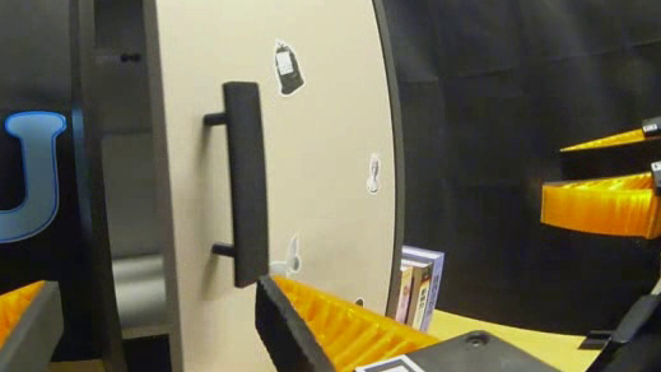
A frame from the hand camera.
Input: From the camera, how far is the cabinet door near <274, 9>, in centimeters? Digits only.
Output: 31.3
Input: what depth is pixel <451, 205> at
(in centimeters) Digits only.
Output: 136.2
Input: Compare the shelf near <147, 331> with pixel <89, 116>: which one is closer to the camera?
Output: pixel <89, 116>
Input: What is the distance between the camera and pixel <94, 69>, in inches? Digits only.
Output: 12.1
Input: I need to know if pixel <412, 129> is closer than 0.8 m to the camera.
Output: nope
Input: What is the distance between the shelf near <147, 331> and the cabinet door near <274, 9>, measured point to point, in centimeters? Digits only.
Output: 38.8
